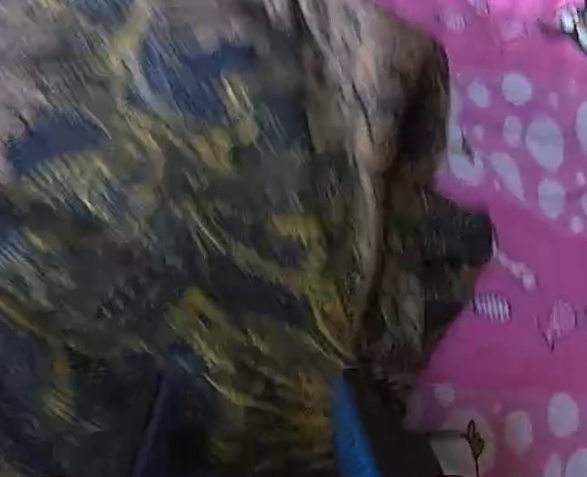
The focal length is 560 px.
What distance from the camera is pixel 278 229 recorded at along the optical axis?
0.14 meters

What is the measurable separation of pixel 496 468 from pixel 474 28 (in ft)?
0.59

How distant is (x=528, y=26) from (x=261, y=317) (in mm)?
189

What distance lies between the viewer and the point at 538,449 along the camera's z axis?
160 millimetres

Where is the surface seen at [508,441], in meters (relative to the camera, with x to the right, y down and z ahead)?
(0.069, 0.064, 0.161)

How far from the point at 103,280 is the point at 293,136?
0.210 ft

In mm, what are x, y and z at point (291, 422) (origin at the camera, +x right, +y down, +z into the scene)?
(0, 43, 128)

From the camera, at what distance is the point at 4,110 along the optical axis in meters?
0.17

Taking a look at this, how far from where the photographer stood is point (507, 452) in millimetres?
160

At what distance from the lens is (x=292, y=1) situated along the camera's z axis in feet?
0.56

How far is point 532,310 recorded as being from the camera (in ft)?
0.59

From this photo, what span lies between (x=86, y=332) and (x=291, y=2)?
0.12 meters

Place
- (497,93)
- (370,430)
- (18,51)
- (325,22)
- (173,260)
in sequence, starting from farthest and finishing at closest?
1. (497,93)
2. (18,51)
3. (325,22)
4. (173,260)
5. (370,430)

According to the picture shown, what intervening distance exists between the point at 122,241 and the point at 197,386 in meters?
0.04

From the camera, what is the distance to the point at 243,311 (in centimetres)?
13.7

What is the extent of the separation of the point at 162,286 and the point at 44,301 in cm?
3.3

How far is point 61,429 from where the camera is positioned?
0.406 ft

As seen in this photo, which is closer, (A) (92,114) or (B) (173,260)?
(B) (173,260)

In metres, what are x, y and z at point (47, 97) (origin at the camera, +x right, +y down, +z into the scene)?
(-0.083, -0.048, 0.174)

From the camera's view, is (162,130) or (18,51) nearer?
(162,130)

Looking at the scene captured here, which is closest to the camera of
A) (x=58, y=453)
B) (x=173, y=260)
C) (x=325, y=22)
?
(x=58, y=453)

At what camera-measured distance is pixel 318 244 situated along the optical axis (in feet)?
0.47
